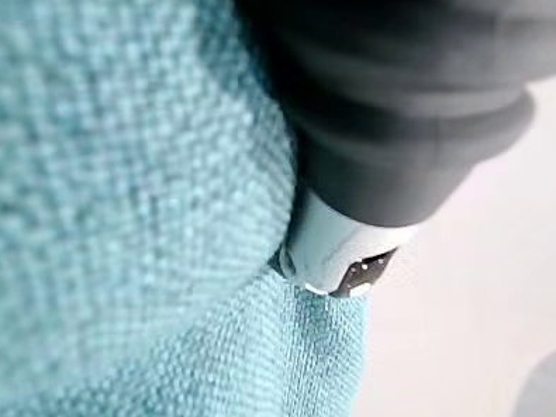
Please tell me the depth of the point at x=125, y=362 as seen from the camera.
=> 75 millimetres.
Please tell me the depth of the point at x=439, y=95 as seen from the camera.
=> 63 millimetres.
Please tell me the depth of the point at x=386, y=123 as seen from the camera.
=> 68 millimetres.
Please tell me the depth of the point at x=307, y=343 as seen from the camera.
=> 124 millimetres.
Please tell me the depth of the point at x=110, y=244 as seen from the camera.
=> 61 millimetres.
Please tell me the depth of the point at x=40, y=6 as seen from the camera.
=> 48 millimetres.
